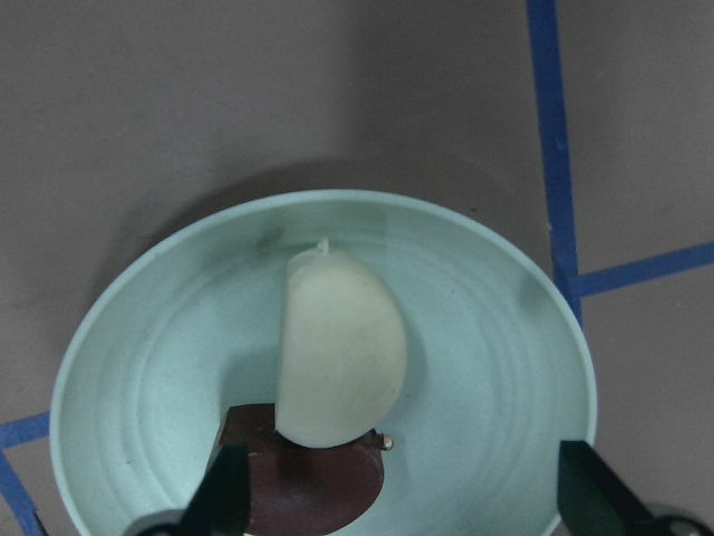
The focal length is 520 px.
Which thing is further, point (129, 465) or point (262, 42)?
point (129, 465)

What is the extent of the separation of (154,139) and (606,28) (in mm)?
157

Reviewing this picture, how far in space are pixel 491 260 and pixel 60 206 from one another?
0.15 m

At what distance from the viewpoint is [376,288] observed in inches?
6.53

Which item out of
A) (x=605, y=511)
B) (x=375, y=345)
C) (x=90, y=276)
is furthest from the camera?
(x=90, y=276)

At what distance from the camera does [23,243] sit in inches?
7.03

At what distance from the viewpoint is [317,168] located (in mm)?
180

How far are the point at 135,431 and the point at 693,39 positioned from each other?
24.7cm

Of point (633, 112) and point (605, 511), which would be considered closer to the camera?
point (605, 511)

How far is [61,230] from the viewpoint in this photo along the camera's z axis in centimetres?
17.8

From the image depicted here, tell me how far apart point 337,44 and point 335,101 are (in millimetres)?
18

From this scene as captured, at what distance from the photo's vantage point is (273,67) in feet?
0.55

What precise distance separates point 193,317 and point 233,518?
0.259ft

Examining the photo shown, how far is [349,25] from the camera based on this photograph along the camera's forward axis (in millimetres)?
167

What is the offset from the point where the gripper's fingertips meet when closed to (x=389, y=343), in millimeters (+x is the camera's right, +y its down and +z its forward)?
(-3, -34, 6)

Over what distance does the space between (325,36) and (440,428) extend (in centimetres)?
15.8

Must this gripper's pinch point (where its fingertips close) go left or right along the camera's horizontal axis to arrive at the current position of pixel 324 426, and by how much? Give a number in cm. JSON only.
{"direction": "left", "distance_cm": 2.4}

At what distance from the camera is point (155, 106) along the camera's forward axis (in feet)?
0.55

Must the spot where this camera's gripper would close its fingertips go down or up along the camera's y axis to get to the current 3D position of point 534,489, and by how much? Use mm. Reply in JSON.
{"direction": "down", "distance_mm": 36}

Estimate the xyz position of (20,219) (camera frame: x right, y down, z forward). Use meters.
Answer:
(-0.117, -0.016, 0.176)

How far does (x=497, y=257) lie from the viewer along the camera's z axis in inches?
7.26

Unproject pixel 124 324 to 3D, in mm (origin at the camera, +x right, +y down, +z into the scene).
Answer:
(-80, 19, 175)

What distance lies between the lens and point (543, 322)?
0.640 ft

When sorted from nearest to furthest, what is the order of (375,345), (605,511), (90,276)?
1. (605,511)
2. (375,345)
3. (90,276)

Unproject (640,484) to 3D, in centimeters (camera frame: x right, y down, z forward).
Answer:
(13.4, 10.4, 24.7)

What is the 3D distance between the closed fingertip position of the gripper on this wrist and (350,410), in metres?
0.02

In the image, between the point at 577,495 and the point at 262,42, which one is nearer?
the point at 577,495
